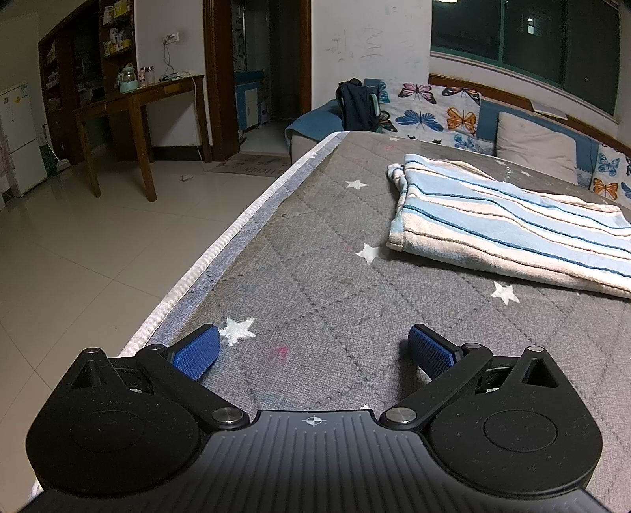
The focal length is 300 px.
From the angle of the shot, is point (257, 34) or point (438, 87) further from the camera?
point (257, 34)

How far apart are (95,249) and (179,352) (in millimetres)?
1736

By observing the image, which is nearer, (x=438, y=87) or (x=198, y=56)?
(x=438, y=87)

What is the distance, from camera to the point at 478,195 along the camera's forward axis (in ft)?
0.862

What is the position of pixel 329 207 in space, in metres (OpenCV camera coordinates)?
(0.015, -0.049, 0.276)

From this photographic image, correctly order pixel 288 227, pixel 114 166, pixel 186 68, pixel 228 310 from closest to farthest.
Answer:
pixel 228 310 → pixel 288 227 → pixel 186 68 → pixel 114 166

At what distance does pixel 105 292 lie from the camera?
1.103m

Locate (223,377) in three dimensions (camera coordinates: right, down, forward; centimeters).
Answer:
(-4.6, 5.9, 13.6)

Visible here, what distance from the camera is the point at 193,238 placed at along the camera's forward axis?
4.664 ft

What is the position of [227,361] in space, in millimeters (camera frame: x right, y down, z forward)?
(-45, 53, 144)

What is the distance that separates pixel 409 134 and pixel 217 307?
1579 mm

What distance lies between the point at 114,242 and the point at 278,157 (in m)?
1.457

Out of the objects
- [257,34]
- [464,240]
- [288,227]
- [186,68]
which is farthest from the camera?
[257,34]

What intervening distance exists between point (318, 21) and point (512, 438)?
2187 millimetres

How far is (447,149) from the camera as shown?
467 mm

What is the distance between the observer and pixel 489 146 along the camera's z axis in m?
1.469

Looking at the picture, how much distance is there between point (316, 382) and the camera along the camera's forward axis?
136 millimetres

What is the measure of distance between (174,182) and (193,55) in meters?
1.072

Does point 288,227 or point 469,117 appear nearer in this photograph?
point 288,227

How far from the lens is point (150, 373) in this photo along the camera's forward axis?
3.00 inches

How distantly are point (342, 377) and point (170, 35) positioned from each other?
108.57 inches

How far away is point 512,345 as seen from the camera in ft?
0.481

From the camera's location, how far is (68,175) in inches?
100.30
